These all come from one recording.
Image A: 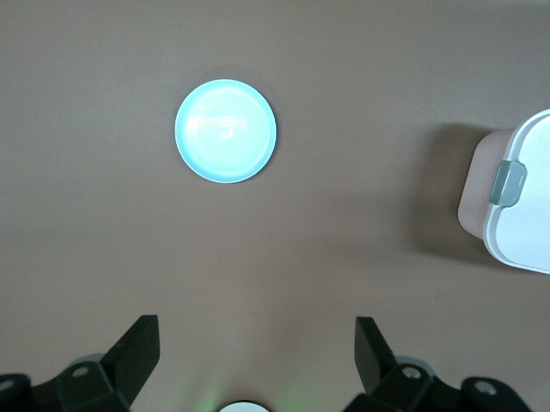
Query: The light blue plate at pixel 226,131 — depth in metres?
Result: 0.611m.
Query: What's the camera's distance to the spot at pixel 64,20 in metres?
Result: 0.590m.
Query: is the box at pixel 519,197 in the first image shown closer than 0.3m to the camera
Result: No.
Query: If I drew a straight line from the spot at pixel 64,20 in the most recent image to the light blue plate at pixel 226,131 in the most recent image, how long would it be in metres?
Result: 0.346m.
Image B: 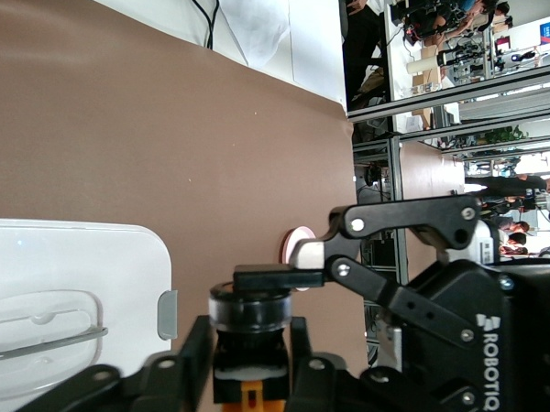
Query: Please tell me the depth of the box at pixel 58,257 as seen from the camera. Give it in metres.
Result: 0.366m.
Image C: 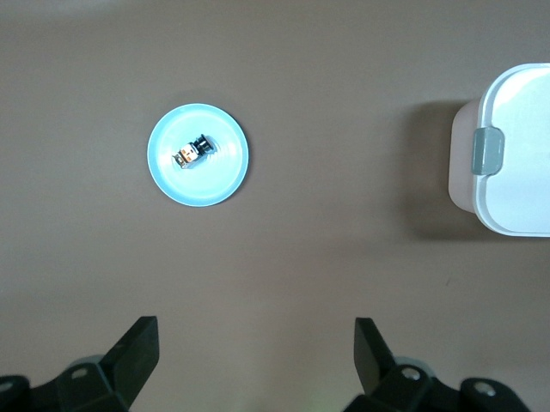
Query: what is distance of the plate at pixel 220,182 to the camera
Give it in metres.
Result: 0.615m.
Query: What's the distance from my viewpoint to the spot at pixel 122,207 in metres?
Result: 0.634m.
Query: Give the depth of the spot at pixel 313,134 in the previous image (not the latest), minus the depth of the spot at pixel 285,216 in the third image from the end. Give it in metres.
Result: 0.492m.
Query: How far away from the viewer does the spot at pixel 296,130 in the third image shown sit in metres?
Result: 0.609m.
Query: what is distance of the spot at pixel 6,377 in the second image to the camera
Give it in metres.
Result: 0.319m.
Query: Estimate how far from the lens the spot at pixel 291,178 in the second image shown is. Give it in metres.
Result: 1.020m.
